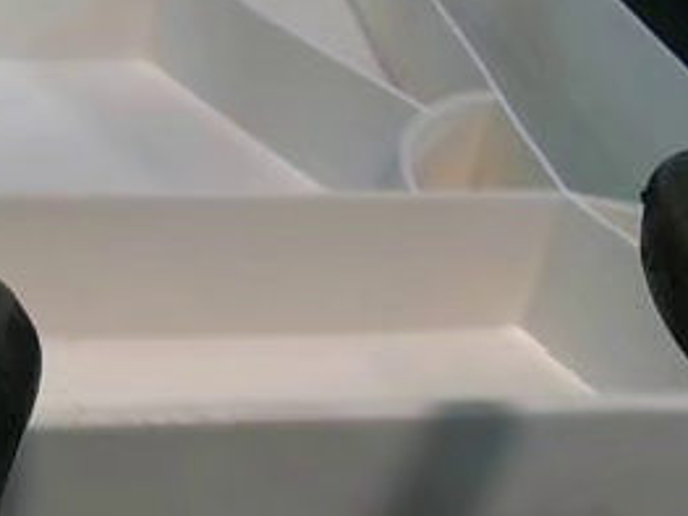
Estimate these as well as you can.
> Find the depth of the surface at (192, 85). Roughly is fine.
Roughly 26 cm
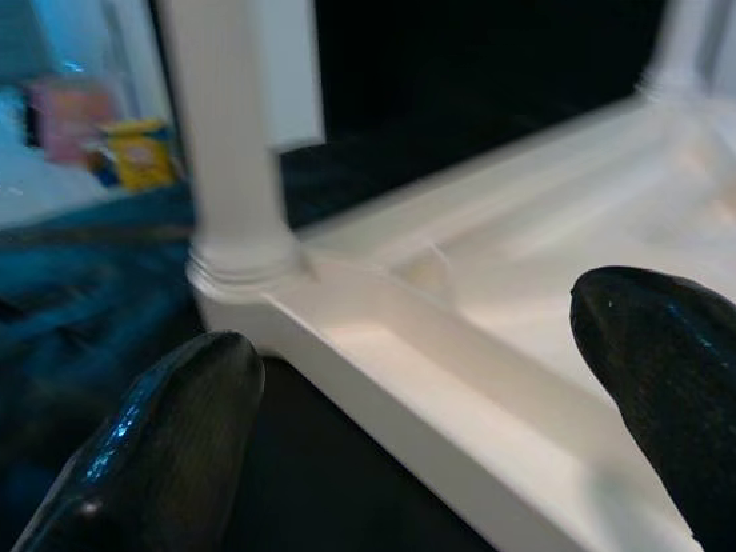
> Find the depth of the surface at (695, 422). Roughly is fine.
Roughly 7 cm
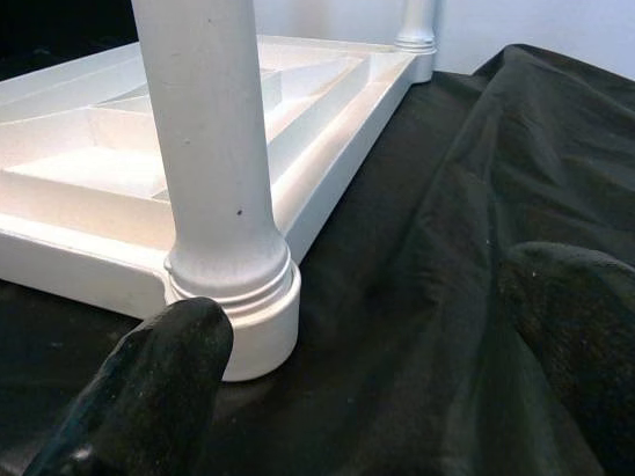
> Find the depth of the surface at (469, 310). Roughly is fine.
Roughly 23 cm
